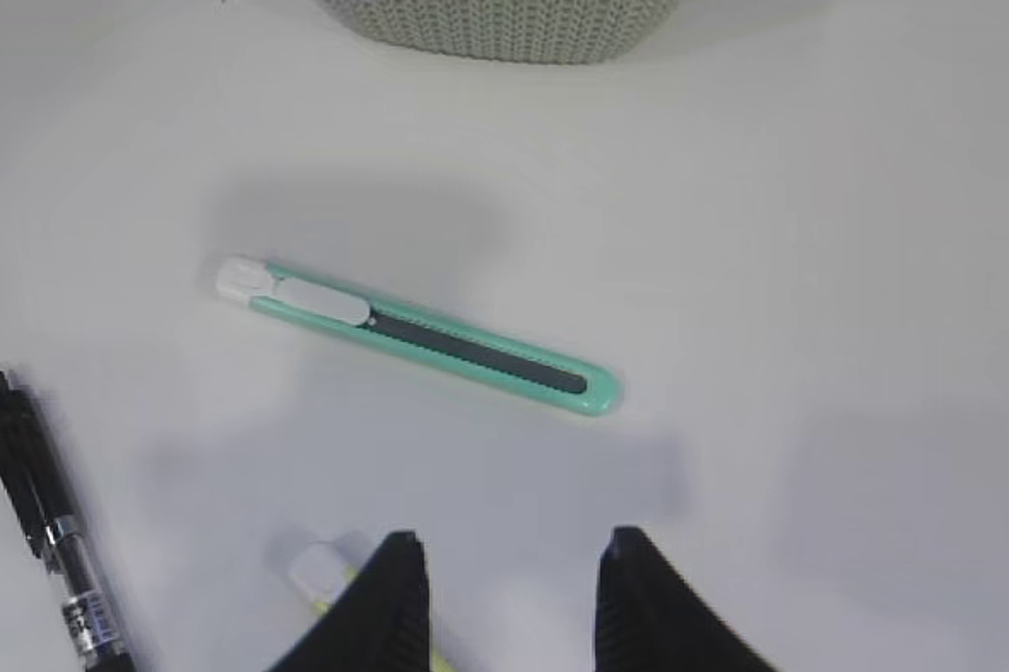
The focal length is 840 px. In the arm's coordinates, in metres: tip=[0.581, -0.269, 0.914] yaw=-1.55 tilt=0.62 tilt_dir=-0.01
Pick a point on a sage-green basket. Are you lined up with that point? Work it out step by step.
Sage-green basket: pixel (488, 29)
Spot straight below the gripper: (491, 547)
Gap right in the picture: about -0.001 m
Gap up in the picture: about 0.164 m
Picture right, in the arm's axes = (cos(yaw), sin(yaw)) = (cos(-1.55), sin(-1.55)) = (0.021, -1.000)
Picture up, in the arm's axes = (-sin(yaw), cos(yaw)) = (1.000, 0.021)
Move = gap right * picture right + gap up * picture up = -0.001 * (0.021, -1.000) + 0.164 * (1.000, 0.021) = (0.164, 0.004) m
Target = tip + move = (0.581, -0.269) + (0.164, 0.004) = (0.745, -0.265) m
Distance to move = sqrt(0.164^2 + 0.004^2) = 0.164 m
Lined up (within 0.02 m)? 0.164 >= 0.02, so no
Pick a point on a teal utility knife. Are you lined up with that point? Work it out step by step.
Teal utility knife: pixel (339, 308)
Spot straight below the gripper: (491, 547)
Gap right in the picture: about -0.046 m
Gap up in the picture: about 0.073 m
Picture right, in the arm's axes = (cos(yaw), sin(yaw)) = (cos(-1.55), sin(-1.55)) = (0.021, -1.000)
Picture up, in the arm's axes = (-sin(yaw), cos(yaw)) = (1.000, 0.021)
Move = gap right * picture right + gap up * picture up = -0.046 * (0.021, -1.000) + 0.073 * (1.000, 0.021) = (0.072, 0.048) m
Target = tip + move = (0.581, -0.269) + (0.072, 0.048) = (0.653, -0.221) m
Distance to move = sqrt(0.072^2 + 0.048^2) = 0.087 m
Lined up (within 0.02 m)? 0.087 >= 0.02, so no
